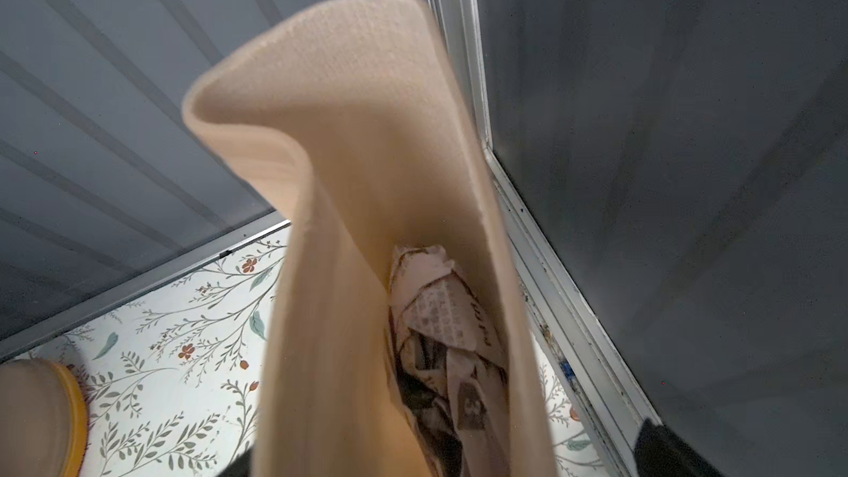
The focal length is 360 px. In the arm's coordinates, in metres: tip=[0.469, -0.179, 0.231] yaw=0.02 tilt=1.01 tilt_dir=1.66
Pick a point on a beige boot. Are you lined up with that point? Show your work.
Beige boot: at (47, 449)
Going straight down, the gripper lands at: (504, 466)
Offset right in the picture: about -0.379 m
Offset up in the picture: about 0.006 m
Picture right, in the arm's axes = (cos(yaw), sin(yaw)) = (cos(0.02), sin(0.02)) = (1.000, 0.020)
Picture up, in the arm's axes = (-sin(yaw), cos(yaw)) = (-0.020, 1.000)
Move = offset right * picture right + offset up * picture up = -0.379 * (1.000, 0.020) + 0.006 * (-0.020, 1.000) = (-0.379, -0.002) m
New position = tip + move = (0.469, -0.179) + (-0.379, -0.002) = (0.090, -0.181) m
Length of the move = sqrt((-0.379)^2 + (-0.002)^2) = 0.379 m
Lined up (within 0.02 m)? 0.379 >= 0.02, so no
